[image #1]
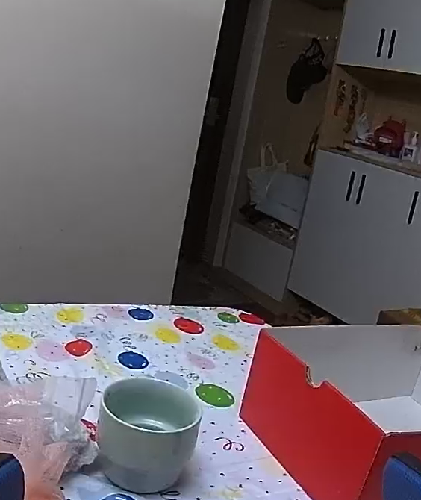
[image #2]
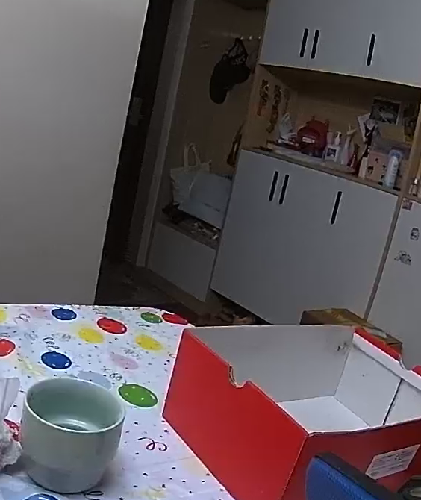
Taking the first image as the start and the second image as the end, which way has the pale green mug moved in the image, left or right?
left
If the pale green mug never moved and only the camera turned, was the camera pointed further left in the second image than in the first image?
no
